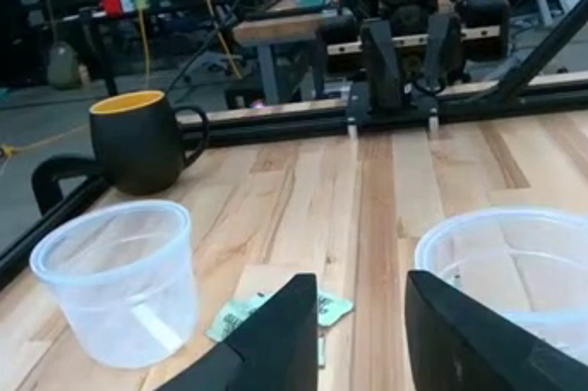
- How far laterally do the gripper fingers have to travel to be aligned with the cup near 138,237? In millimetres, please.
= left: 145
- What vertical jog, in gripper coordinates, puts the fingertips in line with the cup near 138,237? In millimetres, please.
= down: 111
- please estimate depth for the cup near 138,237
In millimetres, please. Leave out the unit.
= 414
